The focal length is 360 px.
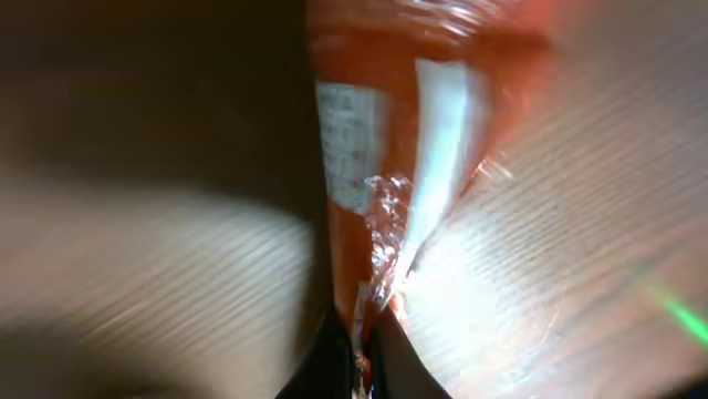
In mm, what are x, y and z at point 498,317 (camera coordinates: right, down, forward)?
(67, 54, 162)

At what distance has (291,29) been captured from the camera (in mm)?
81

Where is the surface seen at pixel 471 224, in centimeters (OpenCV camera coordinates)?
(4.3, 0.9, 12.7)

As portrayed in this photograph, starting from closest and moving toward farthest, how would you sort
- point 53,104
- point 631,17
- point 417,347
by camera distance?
point 53,104
point 631,17
point 417,347

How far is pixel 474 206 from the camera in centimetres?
12.2

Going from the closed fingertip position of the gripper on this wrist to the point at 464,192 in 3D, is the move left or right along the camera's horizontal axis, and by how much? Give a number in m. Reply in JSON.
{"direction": "right", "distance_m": 0.037}

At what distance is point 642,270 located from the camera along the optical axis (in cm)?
17.1

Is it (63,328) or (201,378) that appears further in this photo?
(201,378)

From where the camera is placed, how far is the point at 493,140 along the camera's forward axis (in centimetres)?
10.8

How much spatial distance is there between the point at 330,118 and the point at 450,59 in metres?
0.034

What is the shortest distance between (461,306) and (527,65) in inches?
3.82

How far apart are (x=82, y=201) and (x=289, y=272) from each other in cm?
6.0

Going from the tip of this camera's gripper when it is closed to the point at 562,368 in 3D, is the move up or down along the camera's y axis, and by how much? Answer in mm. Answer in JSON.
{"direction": "down", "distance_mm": 64}

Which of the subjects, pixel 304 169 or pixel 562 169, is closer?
pixel 304 169

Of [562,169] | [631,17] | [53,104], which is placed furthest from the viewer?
[562,169]

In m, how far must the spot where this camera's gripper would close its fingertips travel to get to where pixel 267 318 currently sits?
0.043

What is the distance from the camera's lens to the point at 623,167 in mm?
131

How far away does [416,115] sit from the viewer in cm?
9.4

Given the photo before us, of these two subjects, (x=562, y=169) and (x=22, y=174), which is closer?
(x=22, y=174)

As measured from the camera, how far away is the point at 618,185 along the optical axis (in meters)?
0.135

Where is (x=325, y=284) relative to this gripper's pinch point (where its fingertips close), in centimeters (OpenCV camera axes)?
(-0.8, -0.5, 2.9)

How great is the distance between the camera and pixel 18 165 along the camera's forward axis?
8.1cm

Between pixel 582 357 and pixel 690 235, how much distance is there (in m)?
0.088

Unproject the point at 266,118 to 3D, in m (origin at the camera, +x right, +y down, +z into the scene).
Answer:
(-0.021, -0.020, 0.089)

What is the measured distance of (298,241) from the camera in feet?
0.367

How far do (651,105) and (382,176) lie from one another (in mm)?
97

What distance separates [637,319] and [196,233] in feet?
0.759
